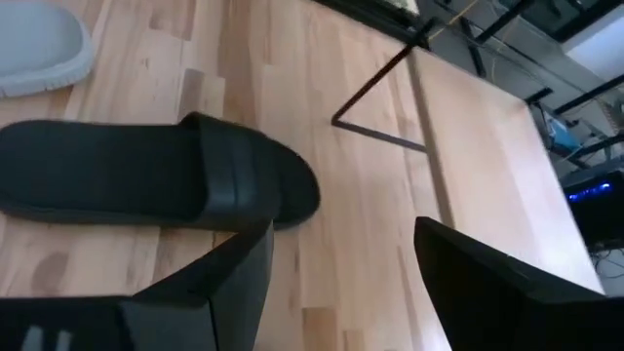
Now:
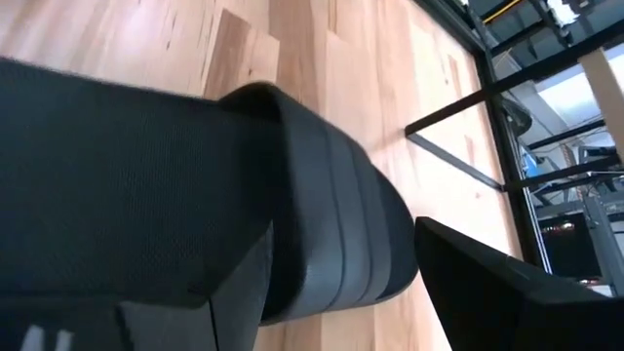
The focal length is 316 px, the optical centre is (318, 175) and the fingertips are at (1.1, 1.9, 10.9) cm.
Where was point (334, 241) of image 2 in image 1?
[230, 196]
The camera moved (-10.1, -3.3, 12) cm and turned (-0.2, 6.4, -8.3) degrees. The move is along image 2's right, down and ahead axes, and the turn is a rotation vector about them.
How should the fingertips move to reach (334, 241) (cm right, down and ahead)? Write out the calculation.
Match in image 1: (230, 196)
Lens distortion: small
Without the rotation = (230, 196) rotated by (0.2, -6.4, 8.3) degrees = (189, 180)
Parallax in x = 189 - 334 = -145 px
Pixels from centre = 189 - 318 = -129 px
Depth = (focal length · move right - pixels from centre · move ahead) / parallax = (316 · (-10.1) - (-129) · 12) / (-145) = (-3191.6 - (-1548)) / (-145) = -1643.6 / (-145) = 11.3 cm
Right of the camera = (x - centre x) · depth / focal length = (334 - 318) · 11.3 / 316 = 0.6 cm
Down from the camera = (y - centre y) · depth / focal length = (241 - 175) · 11.3 / 316 = 2.4 cm
From the fingertips = (right, down, depth) - fingertips = (0.6, 2.4, 11.3) - (1.1, 1.9, 10.9) = (-0.5, 0.5, 0.4) cm
If I closed now, would that point be between the fingertips? yes
